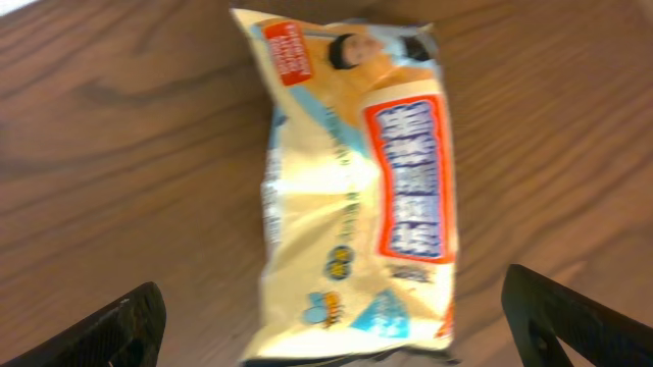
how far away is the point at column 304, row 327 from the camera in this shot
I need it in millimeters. 163 mm.
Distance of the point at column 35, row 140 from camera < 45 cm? Yes.
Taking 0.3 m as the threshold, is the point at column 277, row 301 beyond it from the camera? No.
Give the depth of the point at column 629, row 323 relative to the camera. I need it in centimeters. 6.1 cm.
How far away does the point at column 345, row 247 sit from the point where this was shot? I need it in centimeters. 18.2 cm.
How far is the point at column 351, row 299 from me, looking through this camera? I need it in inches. 6.6 in.
